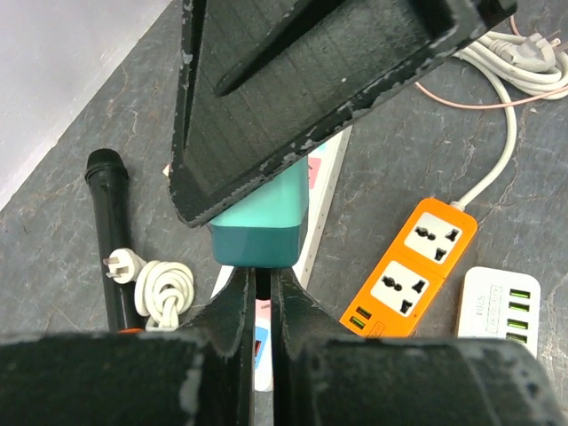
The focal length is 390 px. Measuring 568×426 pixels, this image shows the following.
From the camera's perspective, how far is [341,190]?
1.276ft

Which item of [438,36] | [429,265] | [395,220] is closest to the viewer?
[438,36]

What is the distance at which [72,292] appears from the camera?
0.447m

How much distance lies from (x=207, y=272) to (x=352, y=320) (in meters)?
0.165

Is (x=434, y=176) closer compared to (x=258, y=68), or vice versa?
(x=258, y=68)

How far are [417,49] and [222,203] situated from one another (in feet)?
0.183

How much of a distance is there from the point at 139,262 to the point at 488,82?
394 mm

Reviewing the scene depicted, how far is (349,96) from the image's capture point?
0.260ft

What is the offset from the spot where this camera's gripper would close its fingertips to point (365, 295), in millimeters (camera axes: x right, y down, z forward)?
(72, 47, 161)

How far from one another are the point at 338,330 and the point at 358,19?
6.2cm

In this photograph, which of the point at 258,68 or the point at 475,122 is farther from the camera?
the point at 475,122

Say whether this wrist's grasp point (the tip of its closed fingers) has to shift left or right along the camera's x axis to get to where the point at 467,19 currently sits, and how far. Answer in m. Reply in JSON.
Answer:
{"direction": "right", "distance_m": 0.037}

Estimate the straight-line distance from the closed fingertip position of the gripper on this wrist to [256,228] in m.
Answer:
0.044

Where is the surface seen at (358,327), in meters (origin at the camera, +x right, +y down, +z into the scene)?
(0.059, 0.089, 0.303)

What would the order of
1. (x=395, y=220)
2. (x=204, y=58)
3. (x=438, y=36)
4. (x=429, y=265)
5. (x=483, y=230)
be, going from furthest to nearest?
1. (x=395, y=220)
2. (x=483, y=230)
3. (x=429, y=265)
4. (x=204, y=58)
5. (x=438, y=36)

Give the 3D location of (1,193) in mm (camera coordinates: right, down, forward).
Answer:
(-423, -29, 556)

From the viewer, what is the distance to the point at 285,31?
0.079m

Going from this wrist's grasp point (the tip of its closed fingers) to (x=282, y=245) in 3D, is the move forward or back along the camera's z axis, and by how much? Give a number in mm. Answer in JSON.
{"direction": "back", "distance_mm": 37}

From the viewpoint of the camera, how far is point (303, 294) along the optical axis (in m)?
0.102

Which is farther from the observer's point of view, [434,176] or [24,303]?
[24,303]

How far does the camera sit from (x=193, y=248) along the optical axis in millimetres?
417

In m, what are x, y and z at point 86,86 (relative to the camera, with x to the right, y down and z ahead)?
(-0.310, -0.199, 0.591)

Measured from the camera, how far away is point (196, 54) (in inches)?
3.55

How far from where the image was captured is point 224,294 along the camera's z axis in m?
0.100

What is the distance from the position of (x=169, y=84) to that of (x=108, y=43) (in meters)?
0.156

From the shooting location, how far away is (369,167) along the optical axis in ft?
1.276

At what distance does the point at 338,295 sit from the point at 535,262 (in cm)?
16.0
